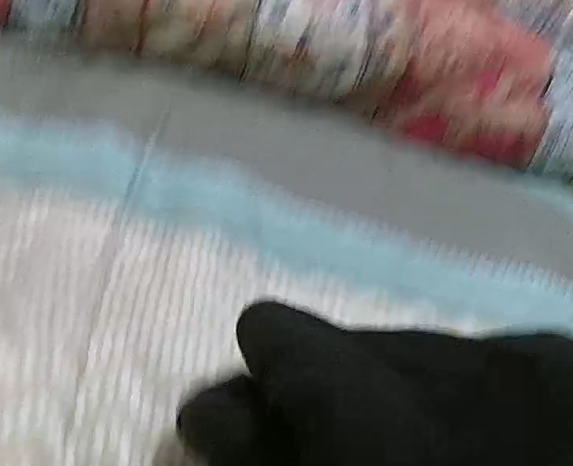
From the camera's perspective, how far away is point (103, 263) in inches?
13.51

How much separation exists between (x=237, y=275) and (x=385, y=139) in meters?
0.345

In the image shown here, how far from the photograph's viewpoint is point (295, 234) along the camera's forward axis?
0.445m

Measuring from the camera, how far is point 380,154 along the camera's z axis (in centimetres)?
62.7

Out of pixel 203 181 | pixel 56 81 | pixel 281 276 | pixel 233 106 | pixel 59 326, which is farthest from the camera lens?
pixel 233 106

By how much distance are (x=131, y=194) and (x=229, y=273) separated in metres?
0.100

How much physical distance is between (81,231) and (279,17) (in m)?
0.340

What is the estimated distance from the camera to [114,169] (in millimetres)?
431

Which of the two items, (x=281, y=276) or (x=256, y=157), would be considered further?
(x=256, y=157)

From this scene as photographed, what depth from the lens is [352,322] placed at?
38.0 centimetres

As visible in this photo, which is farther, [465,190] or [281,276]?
[465,190]

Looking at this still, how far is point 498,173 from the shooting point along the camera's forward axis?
28.22 inches

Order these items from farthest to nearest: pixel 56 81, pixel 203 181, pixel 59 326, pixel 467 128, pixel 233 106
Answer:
pixel 467 128 > pixel 233 106 > pixel 56 81 > pixel 203 181 > pixel 59 326

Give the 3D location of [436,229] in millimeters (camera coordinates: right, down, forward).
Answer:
(137, -4, 531)

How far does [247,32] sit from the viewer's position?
58.7 cm

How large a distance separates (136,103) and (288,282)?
250mm

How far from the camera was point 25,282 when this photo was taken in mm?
304

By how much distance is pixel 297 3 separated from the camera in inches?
23.72

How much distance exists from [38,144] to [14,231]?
0.116 metres

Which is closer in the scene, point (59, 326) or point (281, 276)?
point (59, 326)

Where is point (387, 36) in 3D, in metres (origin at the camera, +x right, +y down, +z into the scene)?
(0.100, -0.219, 0.620)

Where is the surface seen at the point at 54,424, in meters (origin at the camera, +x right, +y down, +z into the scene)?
(-0.107, 0.078, 0.240)

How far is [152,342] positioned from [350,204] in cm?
25.8
